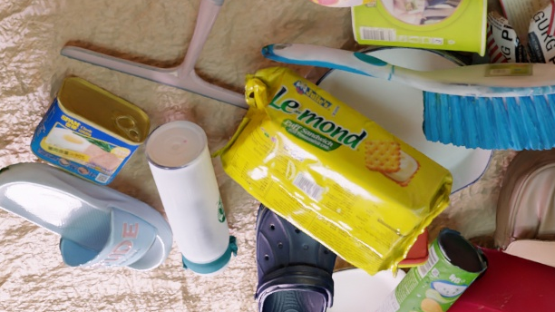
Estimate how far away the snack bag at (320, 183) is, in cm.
87.0
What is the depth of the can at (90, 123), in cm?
89.4
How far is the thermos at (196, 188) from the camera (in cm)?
95.4
